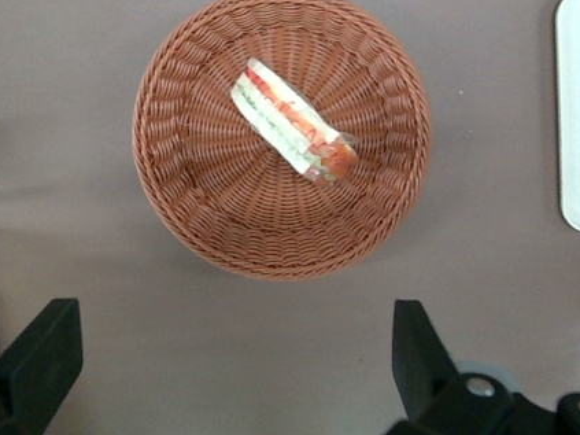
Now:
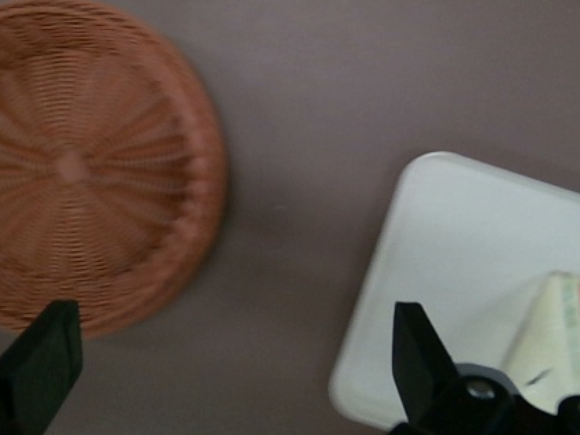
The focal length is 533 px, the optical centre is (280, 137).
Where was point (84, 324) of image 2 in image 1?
[356, 248]
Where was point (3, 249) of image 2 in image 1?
[254, 224]
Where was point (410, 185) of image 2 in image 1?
[566, 24]
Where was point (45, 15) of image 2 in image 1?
[220, 17]
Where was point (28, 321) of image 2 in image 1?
[309, 266]
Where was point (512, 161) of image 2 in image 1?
out of view
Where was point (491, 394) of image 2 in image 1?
on the gripper
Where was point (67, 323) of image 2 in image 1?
on the gripper
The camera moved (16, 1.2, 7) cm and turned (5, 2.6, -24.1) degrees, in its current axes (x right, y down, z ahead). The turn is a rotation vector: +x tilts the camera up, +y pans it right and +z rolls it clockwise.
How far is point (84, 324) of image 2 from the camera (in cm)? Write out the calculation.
Same point in image 1: (356, 248)
Lens distortion: small
With the camera's turn undone = (356, 248) rotated by (-5, -2.6, 24.1) degrees = (271, 313)
Shift in x = 271 − 84 = 187 px
Pixels from centre = 271 − 280 = -9 px
Depth = (focal length × move right − pixels from centre × move ahead) / shift = (533 × 16 − (-9) × 7) / 187 = (8528 − (-63)) / 187 = 8591 / 187 = 45.9 cm
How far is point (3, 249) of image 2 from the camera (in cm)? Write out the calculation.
Same point in image 1: (254, 224)
Lens distortion: small
With the camera's turn undone = (254, 224) rotated by (-5, -2.6, 24.1) degrees = (186, 248)
Shift in x = 186 − 3 = 183 px
Pixels from centre = 186 − 280 = -94 px
Depth = (focal length × move right − pixels from centre × move ahead) / shift = (533 × 16 − (-94) × 7) / 183 = (8528 − (-658)) / 183 = 9186 / 183 = 50.2 cm
